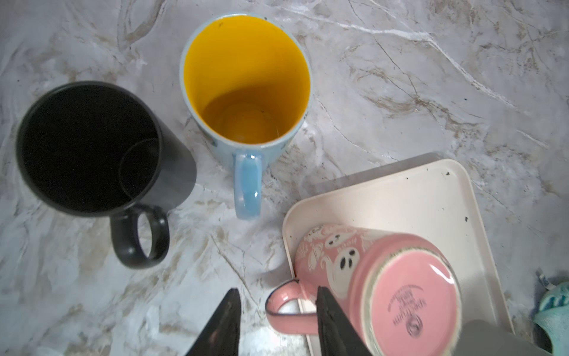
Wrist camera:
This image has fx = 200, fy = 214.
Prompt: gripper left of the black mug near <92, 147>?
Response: no

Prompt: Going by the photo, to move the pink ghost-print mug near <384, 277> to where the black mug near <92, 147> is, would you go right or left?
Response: left

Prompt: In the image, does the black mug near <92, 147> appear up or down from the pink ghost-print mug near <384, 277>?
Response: up

